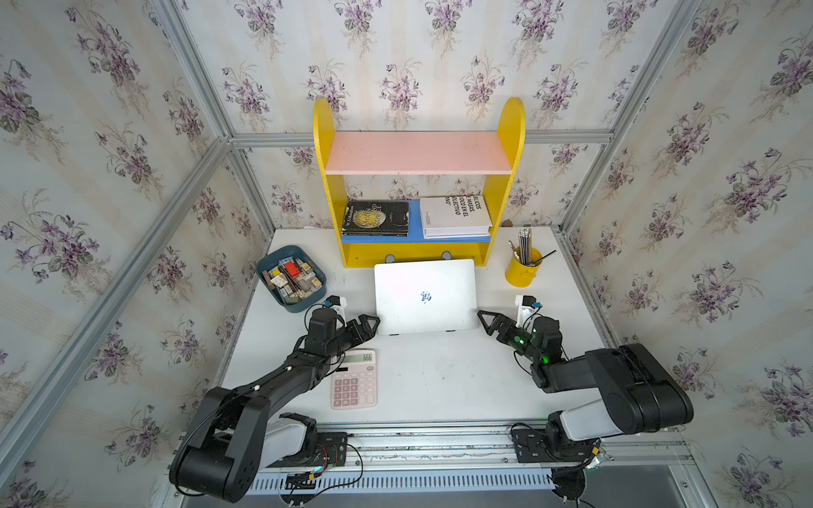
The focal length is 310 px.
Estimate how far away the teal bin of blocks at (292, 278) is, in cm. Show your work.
Edges: (272, 293), (312, 262)
Real size ≈ 16.1 cm
Size in pixels = √((312 − 272)² + (293 − 262)²) = 51 px
Distance from the camera = focal length × real size ÷ size in pixels = 310 × 16.1 ÷ 51 = 97.9 cm
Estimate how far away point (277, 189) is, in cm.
113.8
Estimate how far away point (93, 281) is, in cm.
56.8
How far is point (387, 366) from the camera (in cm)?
88.4
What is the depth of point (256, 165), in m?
1.072
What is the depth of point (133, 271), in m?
0.607
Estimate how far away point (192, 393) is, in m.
0.815
